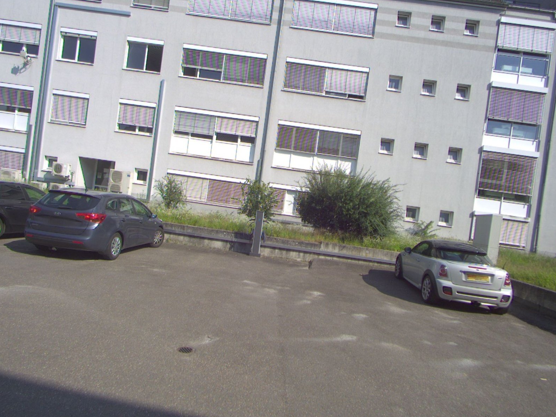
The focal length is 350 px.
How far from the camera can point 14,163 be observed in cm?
1741

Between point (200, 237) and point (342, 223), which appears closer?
point (200, 237)

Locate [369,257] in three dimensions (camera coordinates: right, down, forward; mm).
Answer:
(3099, 1623, 11865)

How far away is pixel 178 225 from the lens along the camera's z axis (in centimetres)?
1191

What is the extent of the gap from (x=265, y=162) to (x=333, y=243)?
6897mm

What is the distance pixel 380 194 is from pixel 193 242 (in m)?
6.95

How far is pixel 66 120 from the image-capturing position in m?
17.4

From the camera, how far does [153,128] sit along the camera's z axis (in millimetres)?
17455

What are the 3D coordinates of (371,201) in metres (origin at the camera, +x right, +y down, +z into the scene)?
(3.22, -0.23, 12.03)

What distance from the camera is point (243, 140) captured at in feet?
68.8

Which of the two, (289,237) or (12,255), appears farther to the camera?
(289,237)

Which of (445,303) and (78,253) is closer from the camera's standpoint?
(78,253)

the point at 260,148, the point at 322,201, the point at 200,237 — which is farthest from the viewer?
the point at 260,148

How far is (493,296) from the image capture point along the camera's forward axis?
7219mm

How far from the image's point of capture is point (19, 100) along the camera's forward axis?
17.5 m

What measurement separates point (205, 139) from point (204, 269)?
10720 millimetres

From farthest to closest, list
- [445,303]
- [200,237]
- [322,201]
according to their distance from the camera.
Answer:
[322,201], [200,237], [445,303]

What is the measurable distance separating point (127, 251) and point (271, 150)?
985cm

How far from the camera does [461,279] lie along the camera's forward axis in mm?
7374

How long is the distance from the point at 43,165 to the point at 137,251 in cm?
1181

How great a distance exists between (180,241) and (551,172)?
18.0 meters

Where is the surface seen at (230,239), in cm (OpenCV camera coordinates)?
(-163, 103, 1187)

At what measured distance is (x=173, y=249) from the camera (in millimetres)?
10443
